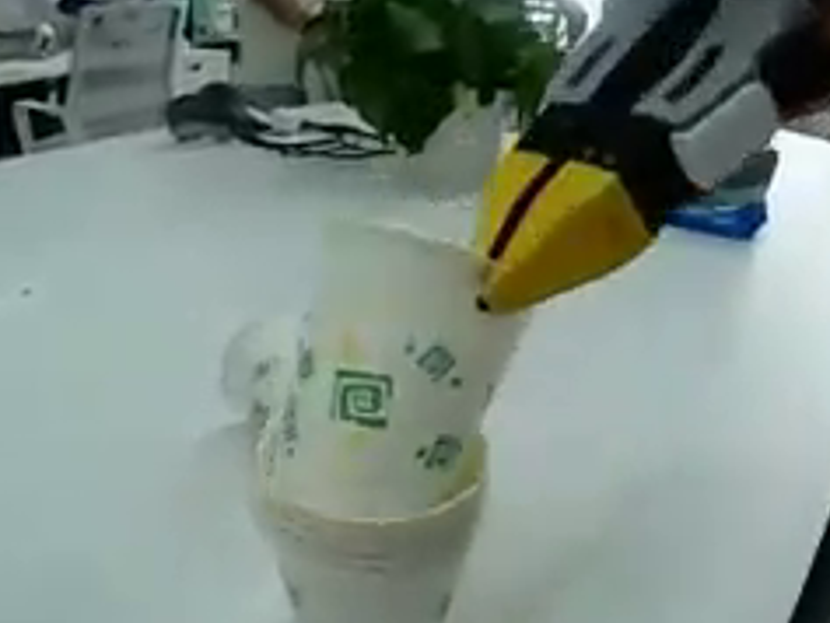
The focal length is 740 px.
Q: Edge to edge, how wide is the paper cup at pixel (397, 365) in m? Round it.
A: 0.06
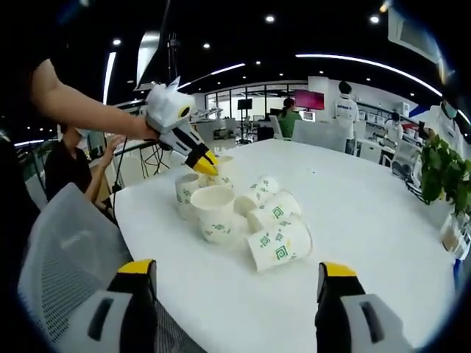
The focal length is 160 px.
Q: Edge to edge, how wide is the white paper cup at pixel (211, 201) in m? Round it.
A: 0.06
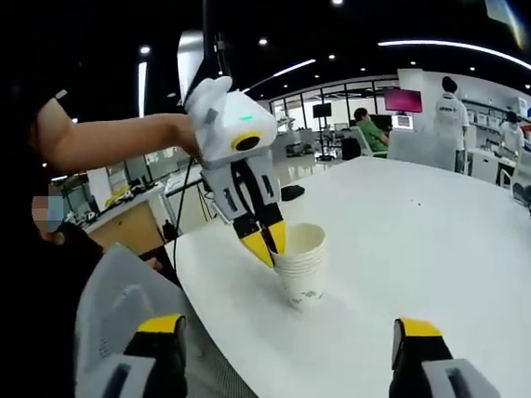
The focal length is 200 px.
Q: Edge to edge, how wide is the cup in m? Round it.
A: 0.06
